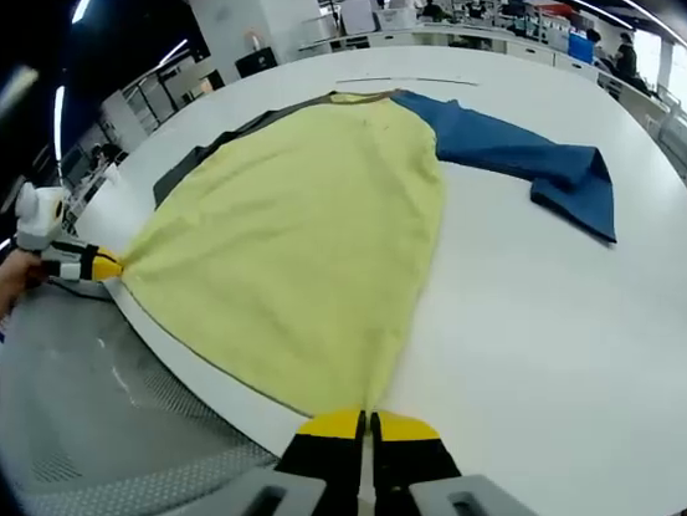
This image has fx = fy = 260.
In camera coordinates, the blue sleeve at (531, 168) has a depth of 7 inches.
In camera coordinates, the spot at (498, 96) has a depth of 13 inches.
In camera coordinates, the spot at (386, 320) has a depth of 6 inches.
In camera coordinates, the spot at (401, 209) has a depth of 8 inches.
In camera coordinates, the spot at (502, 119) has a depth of 10 inches.
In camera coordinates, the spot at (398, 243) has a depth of 7 inches.
